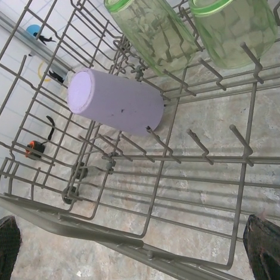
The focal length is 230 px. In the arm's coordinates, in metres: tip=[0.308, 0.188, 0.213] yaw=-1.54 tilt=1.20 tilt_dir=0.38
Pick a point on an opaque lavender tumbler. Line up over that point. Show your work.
Opaque lavender tumbler: pixel (112, 102)
Spot straight below the gripper: (272, 273)
Offset right in the image ≈ -0.093 m
Offset up in the image ≈ 0.189 m
Image right, in the arm's axes = (cos(yaw), sin(yaw)) = (cos(-1.54), sin(-1.54)) = (0.031, -1.000)
Image up, in the arm's axes = (-sin(yaw), cos(yaw)) = (1.000, 0.031)
Move = offset right * image right + offset up * image up = -0.093 * (0.031, -1.000) + 0.189 * (1.000, 0.031) = (0.186, 0.099) m
Target = tip + move = (0.308, 0.188) + (0.186, 0.099) = (0.494, 0.287) m
Distance to move = sqrt(0.186^2 + 0.099^2) = 0.211 m
Lined up already (within 0.02 m)? 0.211 >= 0.02, so no
